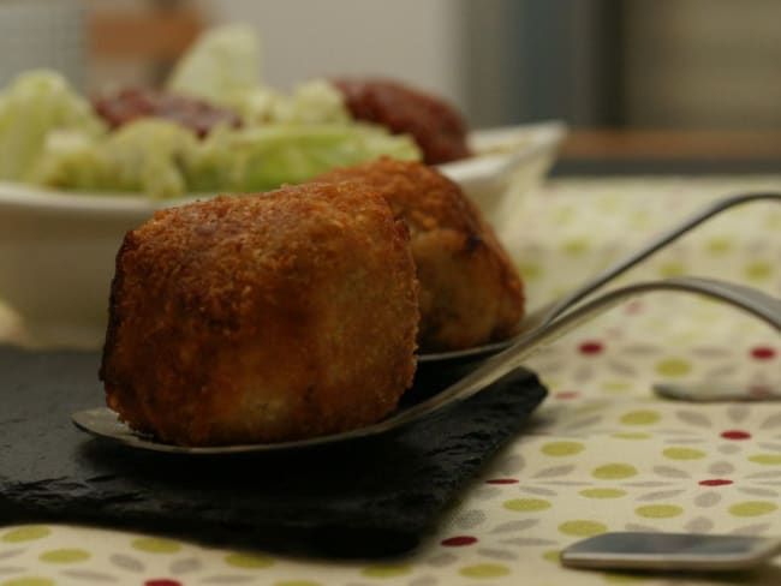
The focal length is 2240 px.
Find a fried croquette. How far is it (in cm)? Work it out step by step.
Pixel: (262, 317)
Edges: (101, 365), (413, 276)
Span in pixels = √((413 − 101)² + (365 − 276)²) = 324 px
True span ≈ 4.3 cm
Depth = focal length × true span / span in pixels = 2240 × 4.3 / 324 = 29.7 cm
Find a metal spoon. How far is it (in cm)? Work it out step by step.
Pixel: (476, 378)
Edges: (87, 431), (779, 302)
Span in pixels = √((779 − 87)² + (431 − 302)²) = 704 px
True span ≈ 9.6 cm
Depth = focal length × true span / span in pixels = 2240 × 9.6 / 704 = 30.5 cm
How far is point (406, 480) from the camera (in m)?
0.296
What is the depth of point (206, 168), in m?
0.422
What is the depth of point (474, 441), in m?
0.317
